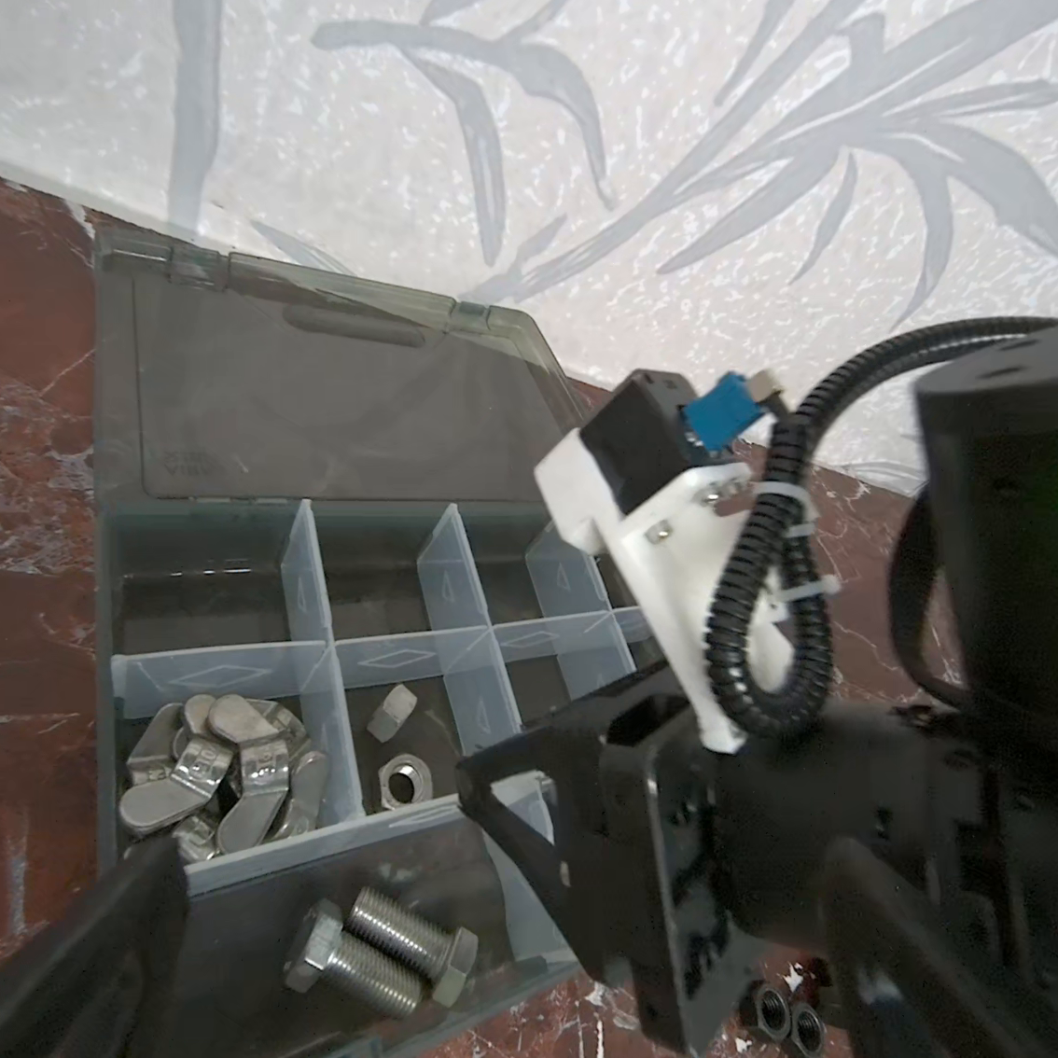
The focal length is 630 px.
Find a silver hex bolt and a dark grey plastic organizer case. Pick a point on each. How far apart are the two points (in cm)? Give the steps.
Silver hex bolt: at (384, 923), depth ≈ 23.9 cm
Dark grey plastic organizer case: at (328, 421), depth ≈ 37.7 cm
Difference across the image ≈ 20.8 cm
Depth difference = 37.7 - 23.9 = 13.8 cm
Distance = √(difference across the image² + depth difference²) = √(20.8² + 13.8²) = 25.0 cm
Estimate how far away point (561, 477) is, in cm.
18.6
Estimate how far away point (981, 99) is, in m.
0.42
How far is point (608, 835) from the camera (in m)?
0.14
